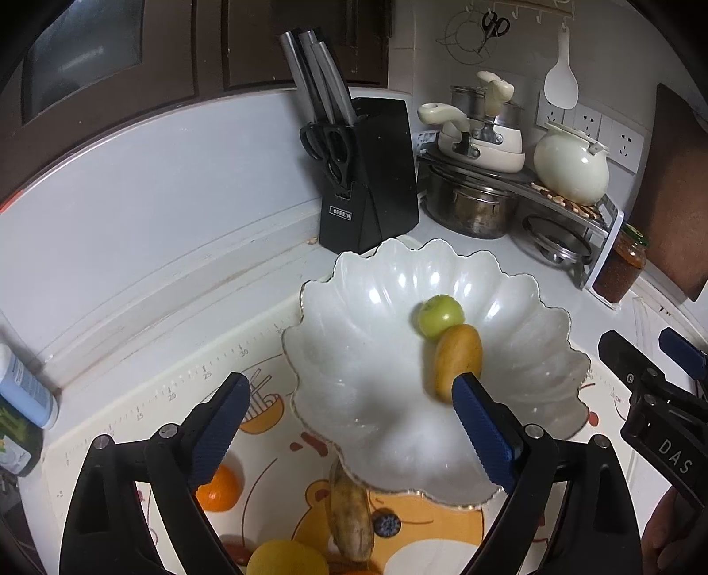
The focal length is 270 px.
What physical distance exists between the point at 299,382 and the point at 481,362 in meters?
0.171

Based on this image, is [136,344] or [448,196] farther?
[448,196]

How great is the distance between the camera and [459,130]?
1.157 feet

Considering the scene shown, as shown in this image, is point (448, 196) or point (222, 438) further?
point (448, 196)

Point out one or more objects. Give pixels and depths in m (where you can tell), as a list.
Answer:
- yellow fruit (288,560)
- white scalloped bowl (376,319): 0.299 m
- orange-yellow oval fruit (456,361): 0.228 m
- brownish banana (352,518): 0.145 m
- black knife block (370,177): 0.317 m
- cream kettle (571,166)

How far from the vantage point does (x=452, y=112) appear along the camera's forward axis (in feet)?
0.923

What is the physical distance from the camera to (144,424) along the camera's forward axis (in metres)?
0.202

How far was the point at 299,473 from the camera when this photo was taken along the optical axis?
19.0 centimetres

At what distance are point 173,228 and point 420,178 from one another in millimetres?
444

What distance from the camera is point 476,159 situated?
38.4 centimetres

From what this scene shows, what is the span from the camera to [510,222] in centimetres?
45.7

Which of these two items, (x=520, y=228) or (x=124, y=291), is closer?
(x=124, y=291)

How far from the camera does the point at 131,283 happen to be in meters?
0.267

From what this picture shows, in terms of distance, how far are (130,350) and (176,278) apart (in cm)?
11.9

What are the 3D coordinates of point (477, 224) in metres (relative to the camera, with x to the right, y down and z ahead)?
(0.233, -0.140, 0.449)

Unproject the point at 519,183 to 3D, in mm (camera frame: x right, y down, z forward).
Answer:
(293, -204, 375)

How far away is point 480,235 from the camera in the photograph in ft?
1.522

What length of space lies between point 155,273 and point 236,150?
19.1cm
